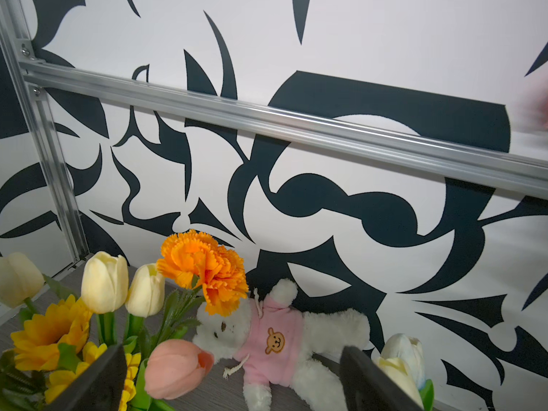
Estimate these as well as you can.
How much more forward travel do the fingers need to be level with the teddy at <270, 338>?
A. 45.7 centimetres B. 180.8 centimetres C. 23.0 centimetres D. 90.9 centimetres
C
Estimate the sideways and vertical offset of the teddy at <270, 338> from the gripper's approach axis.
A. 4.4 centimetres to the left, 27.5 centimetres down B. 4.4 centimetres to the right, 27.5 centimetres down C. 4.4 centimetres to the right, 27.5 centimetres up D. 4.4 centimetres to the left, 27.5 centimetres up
B
